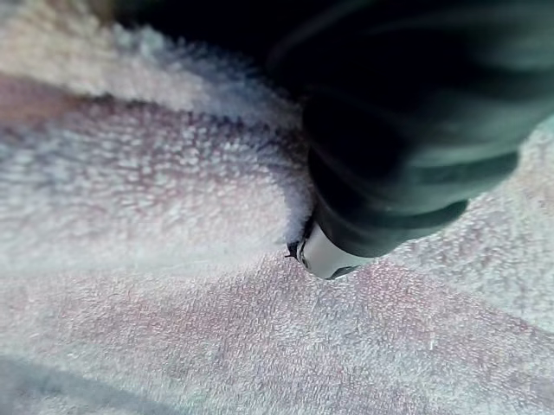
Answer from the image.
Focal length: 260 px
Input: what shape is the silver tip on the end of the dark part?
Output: Roughly cylindrical, like a short tube
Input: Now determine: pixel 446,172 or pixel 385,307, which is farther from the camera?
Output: Pixel 385,307.
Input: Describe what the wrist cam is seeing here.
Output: A pale, fuzzy fabric with a pinkish tint fills most of the view, with a raised fold on the left. A dark, rounded, ridged part with a silver tip comes in from the upper right and reaches down to the fabric. The dark part and parts of the cloth are a bit blurry.
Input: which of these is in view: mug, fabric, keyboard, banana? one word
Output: Fabric
